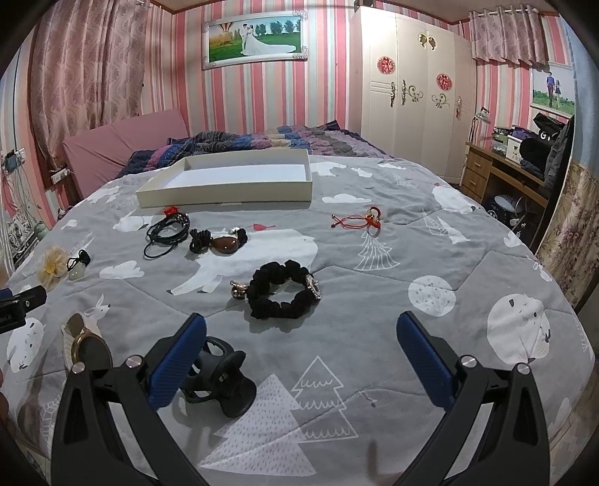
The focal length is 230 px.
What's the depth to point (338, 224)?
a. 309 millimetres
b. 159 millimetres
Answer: a.
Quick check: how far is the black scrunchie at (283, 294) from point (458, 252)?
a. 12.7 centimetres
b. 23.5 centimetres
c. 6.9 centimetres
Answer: b.
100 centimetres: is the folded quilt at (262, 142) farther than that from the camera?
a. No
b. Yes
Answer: b.
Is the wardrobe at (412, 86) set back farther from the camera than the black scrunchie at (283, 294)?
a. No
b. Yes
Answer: b.
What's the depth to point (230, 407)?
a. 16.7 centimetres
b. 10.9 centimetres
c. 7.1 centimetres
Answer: b.
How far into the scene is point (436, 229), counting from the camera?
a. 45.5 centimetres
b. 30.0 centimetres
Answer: b.
